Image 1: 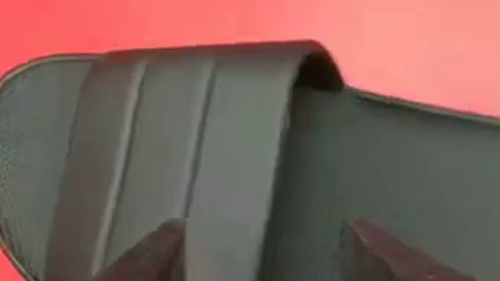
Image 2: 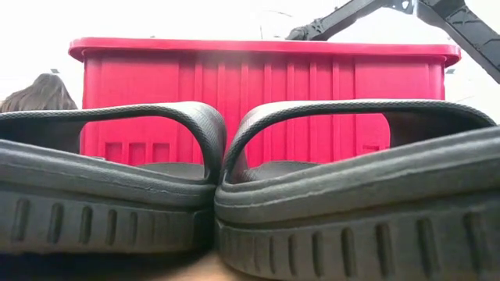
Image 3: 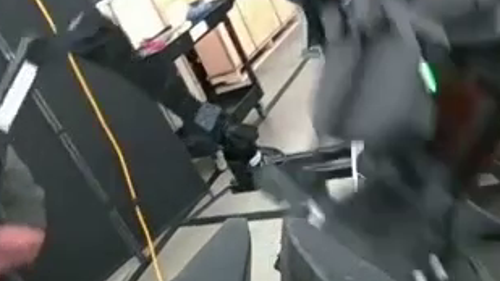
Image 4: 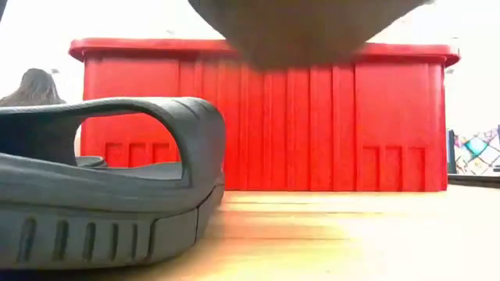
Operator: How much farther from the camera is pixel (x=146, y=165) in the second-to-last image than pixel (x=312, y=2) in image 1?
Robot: 98.9 in
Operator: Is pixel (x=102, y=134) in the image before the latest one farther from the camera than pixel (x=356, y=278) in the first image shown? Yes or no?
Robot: yes
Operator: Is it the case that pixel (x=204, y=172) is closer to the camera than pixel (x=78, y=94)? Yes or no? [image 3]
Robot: no
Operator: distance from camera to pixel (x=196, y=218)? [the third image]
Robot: 109.9 in
